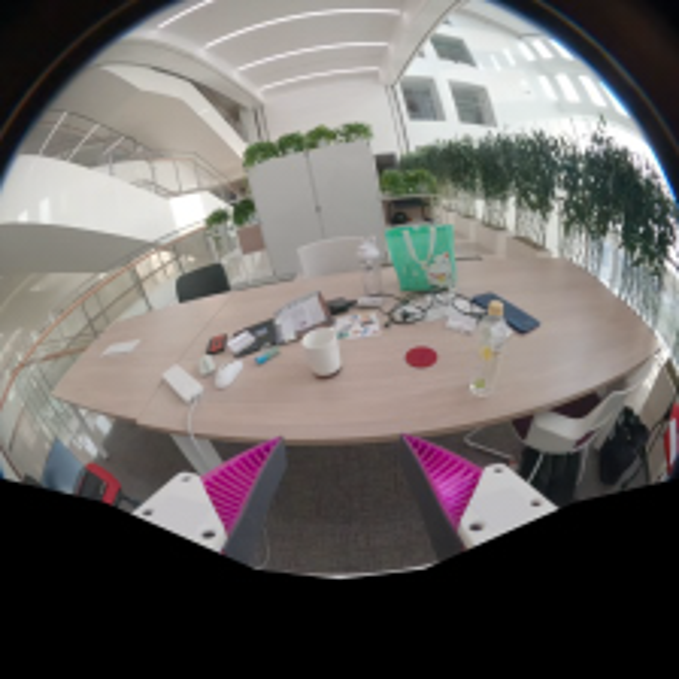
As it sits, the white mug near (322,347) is 10.3 cm tall.
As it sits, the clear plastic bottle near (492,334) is 20.7 cm tall.
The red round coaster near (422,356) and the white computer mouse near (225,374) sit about 56.8 cm from each other.
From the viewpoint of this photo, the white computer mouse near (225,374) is 73.4 cm away.
